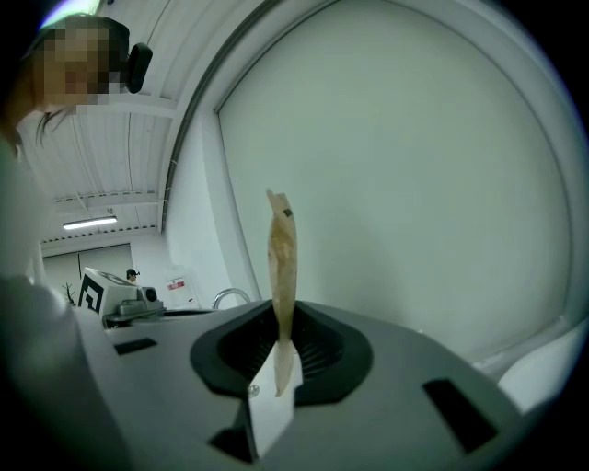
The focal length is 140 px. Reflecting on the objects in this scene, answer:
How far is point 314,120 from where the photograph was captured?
1.515 feet

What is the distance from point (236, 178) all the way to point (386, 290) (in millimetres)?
949

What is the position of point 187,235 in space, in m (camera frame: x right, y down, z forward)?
(-1.050, 0.012, 1.222)

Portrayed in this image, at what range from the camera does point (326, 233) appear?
499 mm

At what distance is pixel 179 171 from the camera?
4.248 ft

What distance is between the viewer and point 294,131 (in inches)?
20.60

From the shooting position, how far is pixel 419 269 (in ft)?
1.054

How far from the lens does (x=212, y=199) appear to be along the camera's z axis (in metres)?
0.755

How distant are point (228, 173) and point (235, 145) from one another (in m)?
0.193

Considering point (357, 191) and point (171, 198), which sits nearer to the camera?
point (357, 191)

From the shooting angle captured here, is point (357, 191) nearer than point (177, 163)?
Yes

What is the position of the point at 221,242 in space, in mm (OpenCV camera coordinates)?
(-387, 43, 728)

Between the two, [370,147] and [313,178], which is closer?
[370,147]

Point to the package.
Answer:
[281,262]

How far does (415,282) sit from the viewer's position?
0.328m

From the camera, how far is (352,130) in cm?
38.8

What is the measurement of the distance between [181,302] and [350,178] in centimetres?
180.4

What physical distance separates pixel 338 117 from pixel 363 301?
67.3cm
